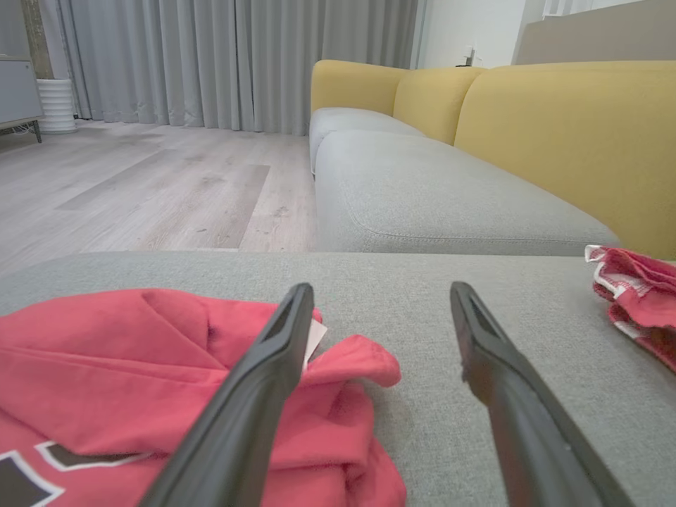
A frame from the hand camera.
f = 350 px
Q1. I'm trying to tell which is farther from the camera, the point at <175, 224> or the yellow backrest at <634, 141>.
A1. point at <175, 224>

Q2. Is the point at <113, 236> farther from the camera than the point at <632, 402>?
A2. yes

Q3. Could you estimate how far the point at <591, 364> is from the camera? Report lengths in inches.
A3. 8.4

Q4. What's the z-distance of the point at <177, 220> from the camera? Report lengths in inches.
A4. 55.1

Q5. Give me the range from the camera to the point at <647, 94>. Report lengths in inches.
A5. 24.7

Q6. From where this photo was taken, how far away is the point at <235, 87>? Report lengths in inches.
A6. 131.3

